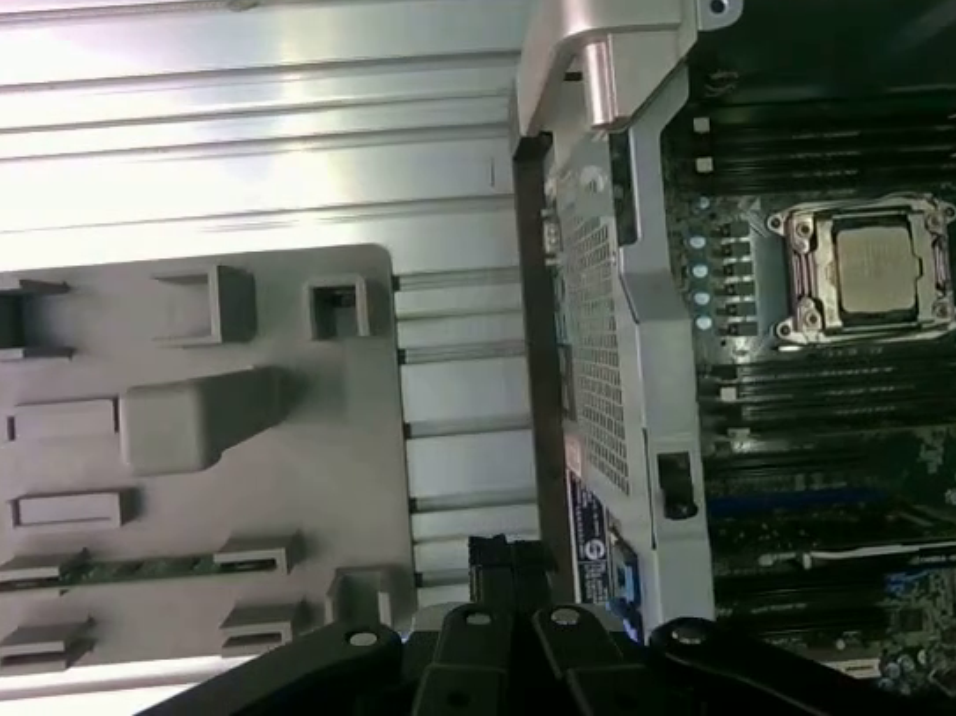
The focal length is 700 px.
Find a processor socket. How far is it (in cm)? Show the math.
Pixel: (868, 259)
Edge pixels: (789, 275), (949, 264)
Size in the image = √((949 - 789)² + (275 - 264)²) = 160 px
True size ≈ 8.5 cm
Depth = focal length · true size / size in the image = 700 · 8.5 / 160 = 37.2 cm
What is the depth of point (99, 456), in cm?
35.9
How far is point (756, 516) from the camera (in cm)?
33.0
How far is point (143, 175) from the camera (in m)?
0.374
